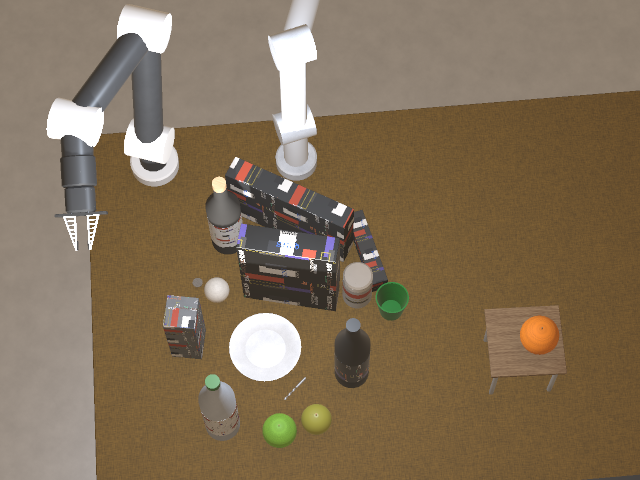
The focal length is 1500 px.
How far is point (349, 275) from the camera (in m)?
3.276
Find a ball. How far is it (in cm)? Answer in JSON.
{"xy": [216, 290], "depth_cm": 333.7}
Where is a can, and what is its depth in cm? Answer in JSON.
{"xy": [357, 285], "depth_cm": 326.6}
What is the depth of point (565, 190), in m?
3.487
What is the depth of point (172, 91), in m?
4.286
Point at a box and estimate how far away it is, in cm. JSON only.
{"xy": [368, 250], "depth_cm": 338.0}
